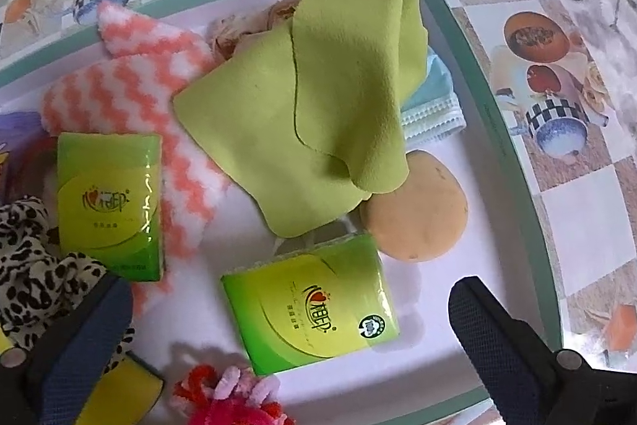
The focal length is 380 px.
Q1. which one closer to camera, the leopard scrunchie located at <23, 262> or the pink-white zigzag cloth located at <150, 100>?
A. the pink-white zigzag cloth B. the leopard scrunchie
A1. B

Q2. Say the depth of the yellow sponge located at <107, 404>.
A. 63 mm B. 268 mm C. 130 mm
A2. C

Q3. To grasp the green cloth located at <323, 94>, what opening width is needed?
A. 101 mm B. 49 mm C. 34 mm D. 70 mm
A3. D

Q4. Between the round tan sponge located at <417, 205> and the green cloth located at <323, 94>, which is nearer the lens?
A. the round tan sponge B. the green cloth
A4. B

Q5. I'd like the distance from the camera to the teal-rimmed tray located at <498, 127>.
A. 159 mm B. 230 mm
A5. A

